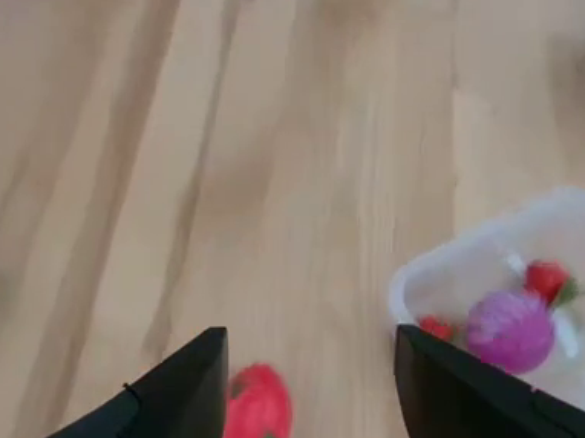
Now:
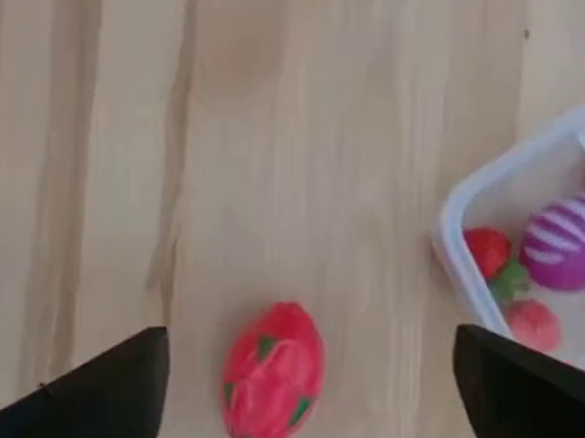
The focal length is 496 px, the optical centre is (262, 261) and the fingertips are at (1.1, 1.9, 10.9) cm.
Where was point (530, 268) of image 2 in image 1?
[473, 349]
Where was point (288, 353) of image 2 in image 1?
[259, 397]
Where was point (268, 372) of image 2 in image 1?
[241, 411]
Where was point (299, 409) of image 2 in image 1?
out of view
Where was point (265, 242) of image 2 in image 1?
[246, 321]
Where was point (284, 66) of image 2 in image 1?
[268, 194]
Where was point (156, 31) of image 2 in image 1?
[176, 164]
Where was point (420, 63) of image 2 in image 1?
[374, 198]
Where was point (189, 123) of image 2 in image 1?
[192, 227]
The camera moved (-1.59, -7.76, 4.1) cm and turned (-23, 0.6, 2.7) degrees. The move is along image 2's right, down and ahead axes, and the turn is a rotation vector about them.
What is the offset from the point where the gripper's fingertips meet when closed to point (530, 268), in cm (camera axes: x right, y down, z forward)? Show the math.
In image 1: (473, 349)
Lens distortion: small
Without the rotation = (473, 349) rotated by (23, -0.6, -2.7) degrees = (469, 137)
Disparity in y = 137 − 268 = -131 px
Pixels from centre = 137 − 261 = -124 px
Depth = (focal length × move down − pixels from centre × move ahead) / disparity = (496 × (-7.76) − (-124) × 4.1) / (-131) = (-3848.96 − (-508.4)) / (-131) = -3340.56 / (-131) = 25.5 cm
Right of the camera = (x − centre x) × depth / focal length = (530 − 262) × 25.5 / 496 = 13.8 cm
Down from the camera = (y − centre y) × depth / focal length = (268 − 261) × 25.5 / 496 = 0.4 cm
Offset = (right, down, depth) − fingertips = (13.8, 0.4, 25.5) − (1.1, 1.9, 10.9) = (12.7, -1.5, 14.6) cm
Between the fingers? no
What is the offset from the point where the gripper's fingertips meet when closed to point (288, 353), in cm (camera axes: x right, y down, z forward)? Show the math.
In image 1: (259, 397)
Lens distortion: small
Without the rotation = (259, 397) rotated by (23, -0.6, -2.7) degrees = (255, 194)
Disparity in y = 194 − 353 = -159 px
Pixels from centre = 194 − 261 = -67 px
Depth = (focal length × move down − pixels from centre × move ahead) / disparity = (496 × (-7.76) − (-67) × 4.1) / (-159) = (-3848.96 − (-274.7)) / (-159) = -3574.26 / (-159) = 22.5 cm
Right of the camera = (x − centre x) × depth / focal length = (288 − 262) × 22.5 / 496 = 1.2 cm
Down from the camera = (y − centre y) × depth / focal length = (353 − 261) × 22.5 / 496 = 4.2 cm
Offset = (right, down, depth) − fingertips = (1.2, 4.2, 22.5) − (1.1, 1.9, 10.9) = (0.1, 2.3, 11.6) cm
Between the fingers? no
